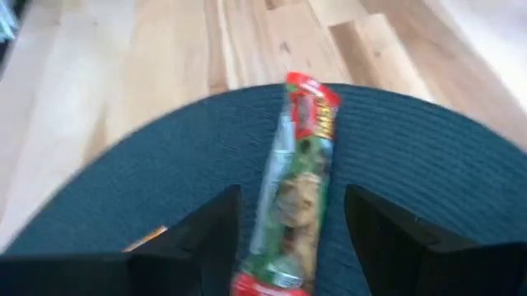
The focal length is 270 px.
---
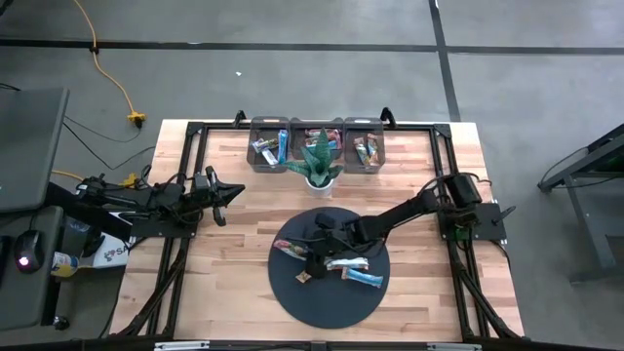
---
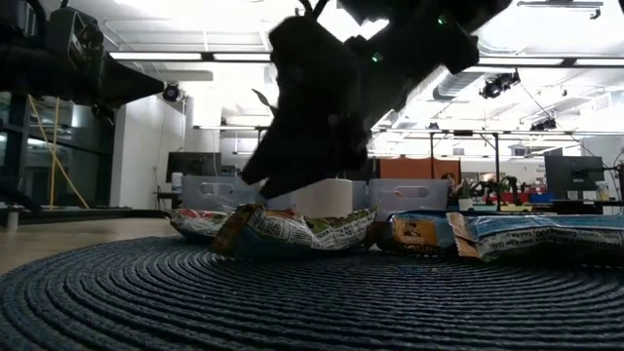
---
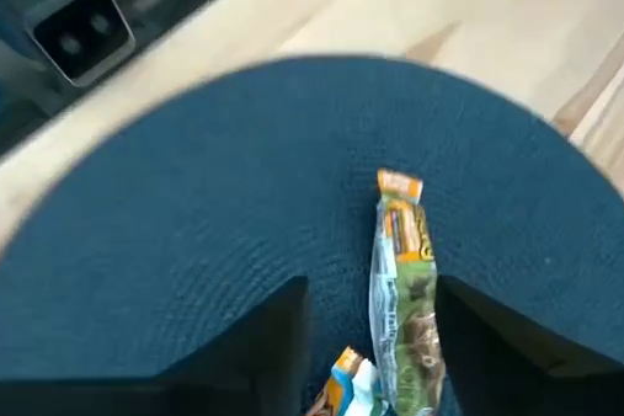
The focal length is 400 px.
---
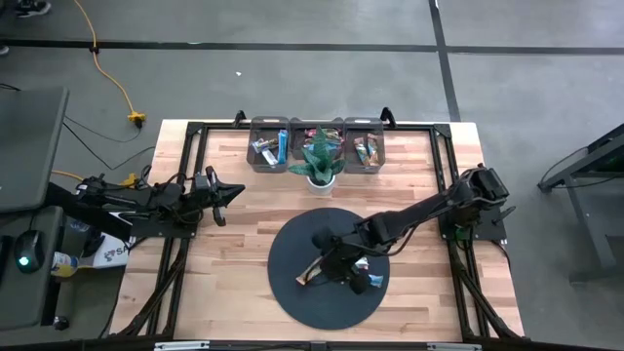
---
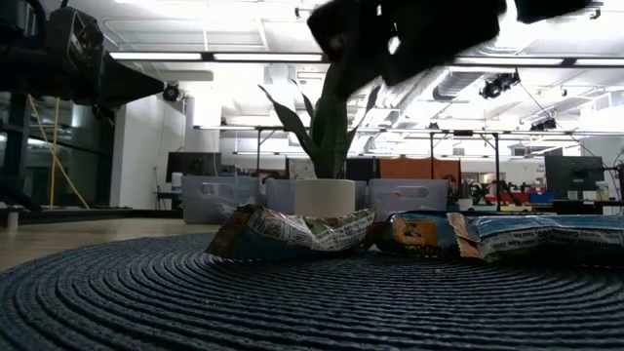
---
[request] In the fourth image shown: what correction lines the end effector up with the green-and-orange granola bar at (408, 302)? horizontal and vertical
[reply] right by 26mm, then down by 47mm
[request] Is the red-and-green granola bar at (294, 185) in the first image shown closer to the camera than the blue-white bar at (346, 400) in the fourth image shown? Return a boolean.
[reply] true
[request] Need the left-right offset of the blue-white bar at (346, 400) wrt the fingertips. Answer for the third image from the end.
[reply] left by 4mm
